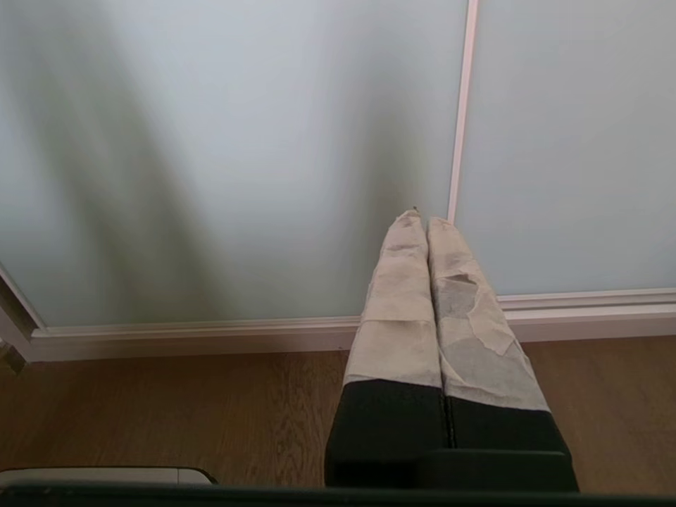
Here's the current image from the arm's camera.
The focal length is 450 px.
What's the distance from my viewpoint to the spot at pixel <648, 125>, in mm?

about 611 millimeters

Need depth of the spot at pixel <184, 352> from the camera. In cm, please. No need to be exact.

about 95 centimeters

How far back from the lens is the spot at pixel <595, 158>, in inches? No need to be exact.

about 26 inches

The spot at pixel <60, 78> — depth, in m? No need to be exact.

about 0.62 meters

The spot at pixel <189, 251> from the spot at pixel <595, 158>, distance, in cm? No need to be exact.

about 67 centimeters

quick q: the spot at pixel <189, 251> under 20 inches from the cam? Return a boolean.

false

